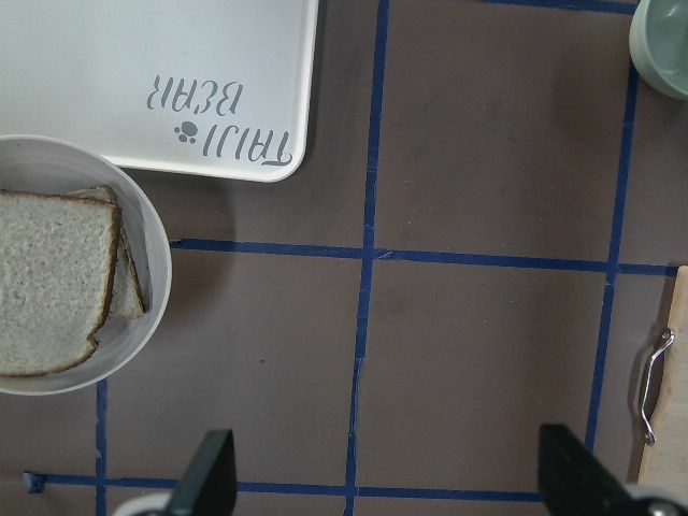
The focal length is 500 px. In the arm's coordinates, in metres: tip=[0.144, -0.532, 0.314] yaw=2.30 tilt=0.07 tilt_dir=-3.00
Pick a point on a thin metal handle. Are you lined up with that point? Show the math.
Thin metal handle: at (668, 335)
Spot straight below the gripper: (347, 301)
Error right in the picture ≈ 0.311 m
Error up in the picture ≈ -0.043 m
Picture right, in the arm's axes = (cos(yaw), sin(yaw)) = (cos(2.30), sin(2.30)) = (-0.666, 0.746)
Picture up, in the arm's axes = (-sin(yaw), cos(yaw)) = (-0.746, -0.666)
Move = error right × picture right + error up × picture up = 0.311 × (-0.666, 0.746) + (-0.043) × (-0.746, -0.666) = (-0.175, 0.261) m
Goal = tip + move = (0.144, -0.532) + (-0.175, 0.261) = (-0.031, -0.271) m
Length of the move = √((-0.175)² + 0.261²) = 0.314 m
Lined up (within 0.02 m)? 0.314 ≥ 0.02, so no
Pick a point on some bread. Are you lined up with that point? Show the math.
Bread: at (58, 239)
Spot straight below the gripper: (347, 301)
Error right in the picture ≈ -0.229 m
Error up in the picture ≈ 0.066 m
Picture right, in the arm's axes = (cos(yaw), sin(yaw)) = (cos(2.30), sin(2.30)) = (-0.666, 0.746)
Picture up, in the arm's axes = (-sin(yaw), cos(yaw)) = (-0.746, -0.666)
Move = error right × picture right + error up × picture up = -0.229 × (-0.666, 0.746) + 0.066 × (-0.746, -0.666) = (0.103, -0.215) m
Goal = tip + move = (0.144, -0.532) + (0.103, -0.215) = (0.247, -0.747) m
Length of the move = √(0.103² + (-0.215)²) = 0.238 m
Lined up (within 0.02 m)? 0.238 ≥ 0.02, so no
